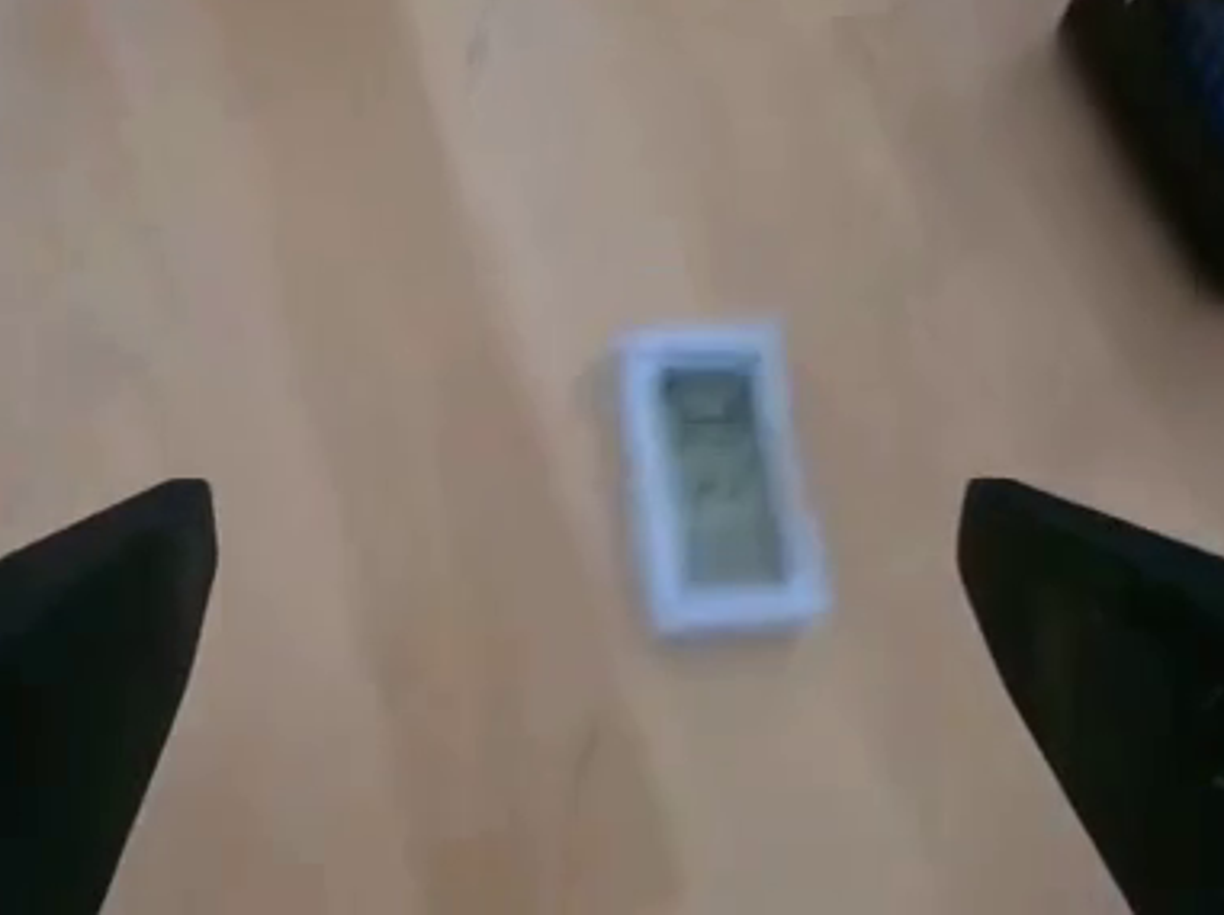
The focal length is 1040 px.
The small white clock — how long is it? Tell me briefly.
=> Probably 63 millimetres.
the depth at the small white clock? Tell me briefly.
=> Maybe 207 millimetres.
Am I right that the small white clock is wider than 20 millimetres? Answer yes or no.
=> Yes.
